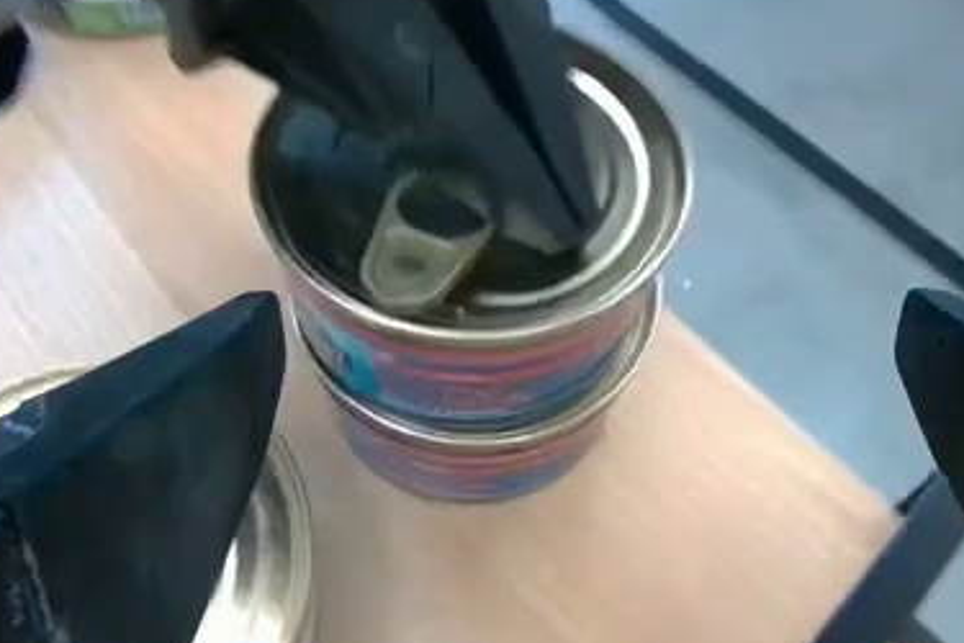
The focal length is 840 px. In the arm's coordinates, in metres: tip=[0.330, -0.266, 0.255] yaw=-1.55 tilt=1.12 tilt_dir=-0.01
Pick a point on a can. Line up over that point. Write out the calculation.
Can: at (260, 610)
Going straight down, the gripper lands at: (547, 605)
Offset right in the picture: about -0.061 m
Offset up in the picture: about -0.005 m
Picture right, in the arm's axes = (cos(yaw), sin(yaw)) = (cos(-1.55), sin(-1.55)) = (0.021, -1.000)
Picture up, in the arm's axes = (-sin(yaw), cos(yaw)) = (1.000, 0.021)
Move = offset right * picture right + offset up * picture up = -0.061 * (0.021, -1.000) + (-0.005) * (1.000, 0.021) = (-0.006, 0.061) m
New position = tip + move = (0.330, -0.266) + (-0.006, 0.061) = (0.324, -0.205) m
Length of the move = sqrt((-0.006)^2 + 0.061^2) = 0.061 m
Lined up before moving (within 0.02 m)? 0.061 >= 0.02, so no
